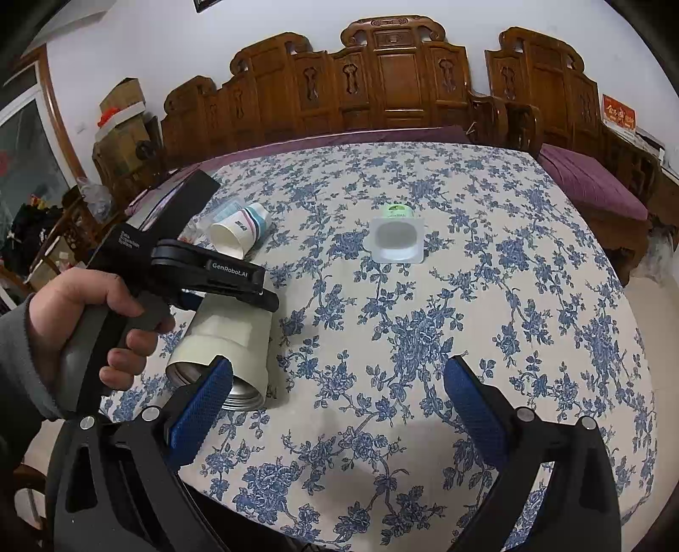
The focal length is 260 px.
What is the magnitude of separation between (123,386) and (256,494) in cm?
14.0

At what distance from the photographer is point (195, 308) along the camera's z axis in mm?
252

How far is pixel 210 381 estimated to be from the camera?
0.297 ft

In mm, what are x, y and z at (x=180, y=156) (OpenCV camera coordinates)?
(-1220, -1004, 1560)

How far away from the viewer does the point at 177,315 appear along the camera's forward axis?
0.329 m

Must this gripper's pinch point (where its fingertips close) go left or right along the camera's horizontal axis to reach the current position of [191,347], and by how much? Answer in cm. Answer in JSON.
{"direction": "left", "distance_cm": 11.1}

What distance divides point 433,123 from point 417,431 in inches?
52.17

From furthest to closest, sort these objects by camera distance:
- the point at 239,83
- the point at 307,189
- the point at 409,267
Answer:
the point at 239,83
the point at 307,189
the point at 409,267

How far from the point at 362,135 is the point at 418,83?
419mm

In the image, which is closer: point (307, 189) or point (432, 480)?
point (432, 480)

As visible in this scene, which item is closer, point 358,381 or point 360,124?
point 358,381

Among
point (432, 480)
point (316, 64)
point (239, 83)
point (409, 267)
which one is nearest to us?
point (432, 480)

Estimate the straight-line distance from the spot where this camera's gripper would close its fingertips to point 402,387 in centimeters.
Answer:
11.4

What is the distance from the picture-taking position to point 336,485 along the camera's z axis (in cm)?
16.4

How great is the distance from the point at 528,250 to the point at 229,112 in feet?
5.718

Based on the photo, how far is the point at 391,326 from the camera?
0.259 metres

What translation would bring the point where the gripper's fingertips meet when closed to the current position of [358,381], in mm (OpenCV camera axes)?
(17, 50, 97)

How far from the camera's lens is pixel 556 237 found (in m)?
0.294

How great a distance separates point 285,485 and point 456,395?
168mm

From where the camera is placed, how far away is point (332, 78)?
1.045m

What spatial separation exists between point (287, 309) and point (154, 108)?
2.329m

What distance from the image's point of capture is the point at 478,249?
12.18 inches

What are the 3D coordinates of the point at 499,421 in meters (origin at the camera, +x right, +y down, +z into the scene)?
(0.052, 0.043, 0.064)

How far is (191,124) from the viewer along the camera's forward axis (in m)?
1.391

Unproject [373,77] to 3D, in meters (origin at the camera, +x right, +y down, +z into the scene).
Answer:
(0.176, -1.043, 0.994)

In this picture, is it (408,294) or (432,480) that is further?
(408,294)

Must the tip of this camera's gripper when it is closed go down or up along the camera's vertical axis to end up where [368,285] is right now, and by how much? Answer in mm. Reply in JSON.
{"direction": "up", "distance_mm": 37}
